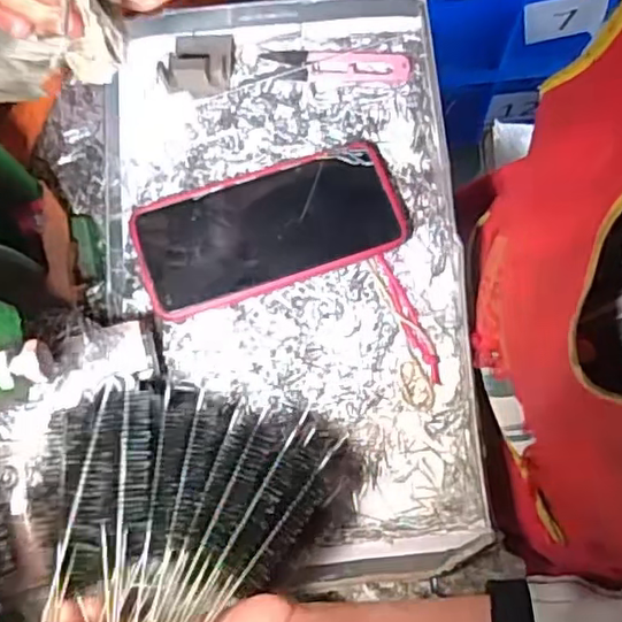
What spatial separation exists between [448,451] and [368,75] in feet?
0.836

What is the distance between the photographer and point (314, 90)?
1.545 ft

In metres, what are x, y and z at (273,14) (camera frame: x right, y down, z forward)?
(-0.024, -0.199, 0.463)

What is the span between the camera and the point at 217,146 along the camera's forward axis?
1.526 ft

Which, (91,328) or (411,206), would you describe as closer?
(91,328)

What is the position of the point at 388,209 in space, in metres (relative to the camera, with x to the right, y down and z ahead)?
(0.049, -0.064, 0.436)

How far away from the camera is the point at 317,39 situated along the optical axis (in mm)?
479

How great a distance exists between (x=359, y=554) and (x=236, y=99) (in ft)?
0.989

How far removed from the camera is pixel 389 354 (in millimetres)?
435

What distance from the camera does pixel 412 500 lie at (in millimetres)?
419

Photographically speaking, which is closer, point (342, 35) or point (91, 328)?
point (91, 328)

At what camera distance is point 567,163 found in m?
0.310

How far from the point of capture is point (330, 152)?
0.454 m

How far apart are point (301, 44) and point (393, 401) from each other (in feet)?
0.830

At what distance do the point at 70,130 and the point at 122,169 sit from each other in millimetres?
51

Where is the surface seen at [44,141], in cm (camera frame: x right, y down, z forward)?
(-18.0, -11.6, 49.0)

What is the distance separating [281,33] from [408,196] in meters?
0.144

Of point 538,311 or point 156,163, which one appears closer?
point 538,311

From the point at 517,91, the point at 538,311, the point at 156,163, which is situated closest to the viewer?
the point at 538,311

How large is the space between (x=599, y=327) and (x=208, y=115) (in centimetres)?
28.7

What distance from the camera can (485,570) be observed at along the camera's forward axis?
41.1cm

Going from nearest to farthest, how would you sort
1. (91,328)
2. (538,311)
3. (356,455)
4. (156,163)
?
1. (538,311)
2. (91,328)
3. (356,455)
4. (156,163)

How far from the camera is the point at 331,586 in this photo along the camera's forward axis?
391 mm
